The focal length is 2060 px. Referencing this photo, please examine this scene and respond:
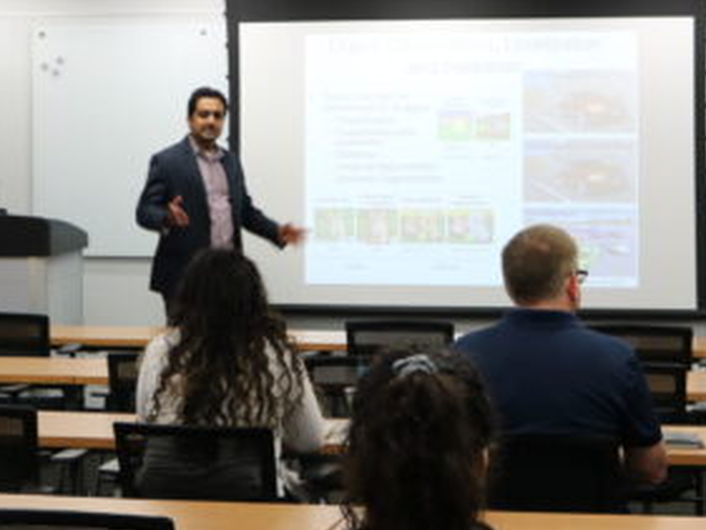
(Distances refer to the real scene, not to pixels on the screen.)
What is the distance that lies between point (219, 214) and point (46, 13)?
133 inches

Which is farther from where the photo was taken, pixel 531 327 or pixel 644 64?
pixel 644 64

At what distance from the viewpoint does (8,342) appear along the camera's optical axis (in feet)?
31.5

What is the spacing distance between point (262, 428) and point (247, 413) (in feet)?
0.57

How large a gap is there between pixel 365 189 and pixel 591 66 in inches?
63.2

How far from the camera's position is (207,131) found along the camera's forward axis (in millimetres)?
10648

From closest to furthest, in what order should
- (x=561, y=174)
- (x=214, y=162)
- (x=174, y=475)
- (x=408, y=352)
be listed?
(x=408, y=352) < (x=174, y=475) < (x=214, y=162) < (x=561, y=174)

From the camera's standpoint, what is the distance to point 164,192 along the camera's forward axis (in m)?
10.8

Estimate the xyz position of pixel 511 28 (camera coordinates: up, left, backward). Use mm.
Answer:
(1468, -982, -12930)

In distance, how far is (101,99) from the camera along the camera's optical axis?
13.6 meters

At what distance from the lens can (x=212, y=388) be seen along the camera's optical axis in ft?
19.2

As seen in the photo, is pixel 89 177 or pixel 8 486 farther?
pixel 89 177

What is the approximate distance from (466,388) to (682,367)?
5.19 metres

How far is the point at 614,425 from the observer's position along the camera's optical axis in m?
5.81

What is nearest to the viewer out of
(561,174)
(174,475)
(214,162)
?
(174,475)

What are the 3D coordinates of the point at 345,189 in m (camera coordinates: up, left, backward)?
(0.48, 0.05, -13.17)

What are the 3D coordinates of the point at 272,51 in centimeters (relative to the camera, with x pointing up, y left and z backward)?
(136, 51, -1316)

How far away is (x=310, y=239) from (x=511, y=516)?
7.91 metres

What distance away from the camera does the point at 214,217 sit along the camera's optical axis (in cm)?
1090

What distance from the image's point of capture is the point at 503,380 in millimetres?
5822

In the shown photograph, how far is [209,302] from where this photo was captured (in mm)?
5812

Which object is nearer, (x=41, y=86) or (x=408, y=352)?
(x=408, y=352)

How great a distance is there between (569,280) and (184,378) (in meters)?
1.15
